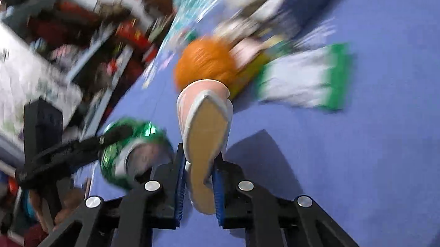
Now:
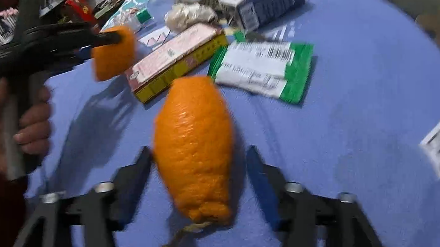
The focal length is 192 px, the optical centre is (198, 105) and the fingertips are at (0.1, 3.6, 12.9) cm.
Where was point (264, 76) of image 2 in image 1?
[308, 87]
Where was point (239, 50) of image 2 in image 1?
[283, 63]
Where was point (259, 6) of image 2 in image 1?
[295, 8]
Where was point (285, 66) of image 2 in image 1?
[326, 72]
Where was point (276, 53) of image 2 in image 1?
[316, 60]
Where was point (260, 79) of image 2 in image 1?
[305, 91]
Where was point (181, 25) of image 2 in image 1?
[229, 43]
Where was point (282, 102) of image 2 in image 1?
[325, 110]
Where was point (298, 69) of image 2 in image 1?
[338, 73]
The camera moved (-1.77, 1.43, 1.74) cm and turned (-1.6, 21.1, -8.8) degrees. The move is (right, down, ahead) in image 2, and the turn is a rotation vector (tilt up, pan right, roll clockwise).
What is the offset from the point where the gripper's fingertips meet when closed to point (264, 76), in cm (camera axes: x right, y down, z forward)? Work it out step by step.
In image 1: (308, 87)
Lens distortion: too large to triangulate
Depth: about 15.6 cm
Right of the camera: about 5.6 cm
Down from the camera: about -2.5 cm
Offset = (right, down, depth) - fingertips = (5.6, -2.5, 15.6) - (0.1, 3.6, 12.9) = (5.5, -6.1, 2.7) cm
Is that point where the fingertips would close? no
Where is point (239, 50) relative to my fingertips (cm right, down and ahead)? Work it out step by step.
In image 1: (283, 63)
Lens distortion: too large to triangulate
Depth: about 18.0 cm
Right of the camera: about 4.0 cm
Down from the camera: about -5.4 cm
Offset = (right, down, depth) - fingertips = (4.0, -5.4, 18.0) - (0.1, 3.6, 12.9) = (3.9, -9.0, 5.1) cm
Is that point where the fingertips would close? no
